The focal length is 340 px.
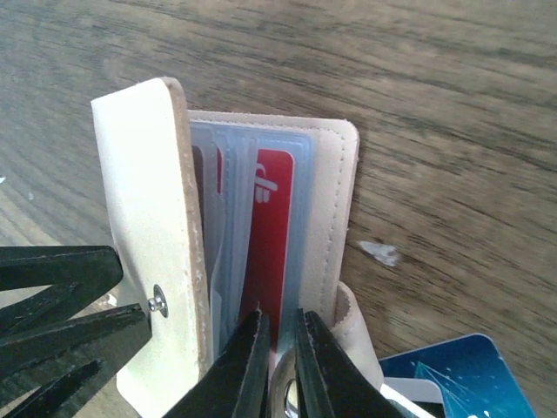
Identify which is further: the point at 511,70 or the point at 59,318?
the point at 59,318

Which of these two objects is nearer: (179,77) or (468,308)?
(468,308)

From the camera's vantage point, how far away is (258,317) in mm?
85

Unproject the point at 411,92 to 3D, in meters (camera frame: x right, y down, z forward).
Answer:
(0.032, -0.027, 0.079)

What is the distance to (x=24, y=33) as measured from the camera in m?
0.146

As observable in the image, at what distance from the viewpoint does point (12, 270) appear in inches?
3.77

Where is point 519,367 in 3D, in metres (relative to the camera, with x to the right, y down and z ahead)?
(0.056, 0.036, 0.077)

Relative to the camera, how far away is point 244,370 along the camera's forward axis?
2.39 inches

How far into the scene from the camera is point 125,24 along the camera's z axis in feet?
0.387

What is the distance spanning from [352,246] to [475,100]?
45mm

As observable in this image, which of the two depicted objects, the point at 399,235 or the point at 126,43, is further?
the point at 126,43

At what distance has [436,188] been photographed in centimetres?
8.0

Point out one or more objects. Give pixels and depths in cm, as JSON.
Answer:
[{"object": "red card", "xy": [270, 226], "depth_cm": 9.3}]

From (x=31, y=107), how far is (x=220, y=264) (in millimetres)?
123

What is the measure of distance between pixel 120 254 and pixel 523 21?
0.125 m

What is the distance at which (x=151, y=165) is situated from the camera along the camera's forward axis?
0.238 feet

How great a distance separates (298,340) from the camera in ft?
0.252

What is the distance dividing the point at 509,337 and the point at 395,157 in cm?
4.9
